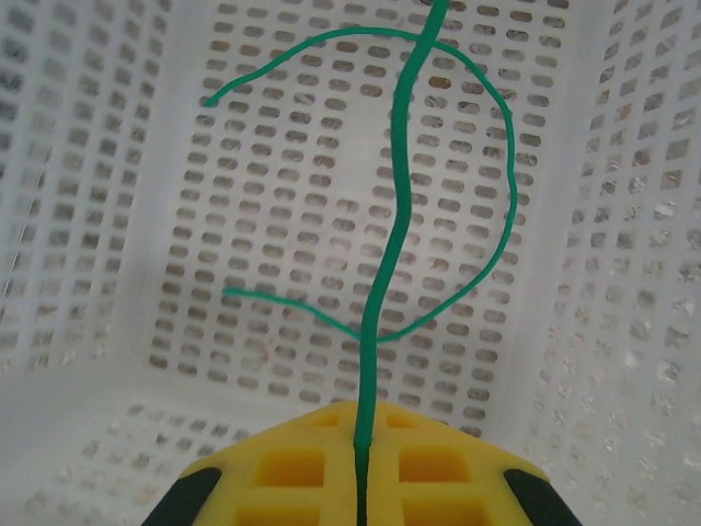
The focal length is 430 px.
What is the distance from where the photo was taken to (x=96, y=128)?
0.181 metres

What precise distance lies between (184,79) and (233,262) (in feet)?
0.308

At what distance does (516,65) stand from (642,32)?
5.2cm

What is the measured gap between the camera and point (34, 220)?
16.4 cm

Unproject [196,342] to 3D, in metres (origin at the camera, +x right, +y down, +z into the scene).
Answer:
(-0.079, 0.039, 0.214)

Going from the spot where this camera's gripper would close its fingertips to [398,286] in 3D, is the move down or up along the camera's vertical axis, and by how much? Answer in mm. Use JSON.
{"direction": "up", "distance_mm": 24}

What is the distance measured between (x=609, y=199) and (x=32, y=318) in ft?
0.763

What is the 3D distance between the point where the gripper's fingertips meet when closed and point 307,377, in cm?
12.2

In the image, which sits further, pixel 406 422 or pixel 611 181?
pixel 611 181

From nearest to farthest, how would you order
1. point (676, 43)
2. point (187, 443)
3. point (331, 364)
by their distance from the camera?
point (676, 43), point (187, 443), point (331, 364)

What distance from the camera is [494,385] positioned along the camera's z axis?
20.3cm

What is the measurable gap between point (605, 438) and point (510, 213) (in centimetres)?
9.9

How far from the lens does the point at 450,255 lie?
0.669 ft

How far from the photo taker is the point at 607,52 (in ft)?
0.593

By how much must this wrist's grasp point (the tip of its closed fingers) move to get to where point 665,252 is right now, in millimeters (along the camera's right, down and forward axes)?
(98, -39, 44)

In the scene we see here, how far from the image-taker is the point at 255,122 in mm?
211

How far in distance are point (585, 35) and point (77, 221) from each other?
24.1 cm

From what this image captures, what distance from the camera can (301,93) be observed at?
210 mm

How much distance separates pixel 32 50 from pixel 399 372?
7.67 inches

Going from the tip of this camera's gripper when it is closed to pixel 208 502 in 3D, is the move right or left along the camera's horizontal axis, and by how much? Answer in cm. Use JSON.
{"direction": "left", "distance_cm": 2.1}

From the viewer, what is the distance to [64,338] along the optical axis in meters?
0.184

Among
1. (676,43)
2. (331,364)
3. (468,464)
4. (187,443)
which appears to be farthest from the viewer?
(331,364)

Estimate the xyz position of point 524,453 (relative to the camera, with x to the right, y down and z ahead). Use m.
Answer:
(0.074, 0.083, 0.187)

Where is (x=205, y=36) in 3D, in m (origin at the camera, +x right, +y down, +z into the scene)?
(-0.075, -0.113, 0.211)

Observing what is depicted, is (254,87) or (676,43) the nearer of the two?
(676,43)

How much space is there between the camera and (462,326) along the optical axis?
0.670ft
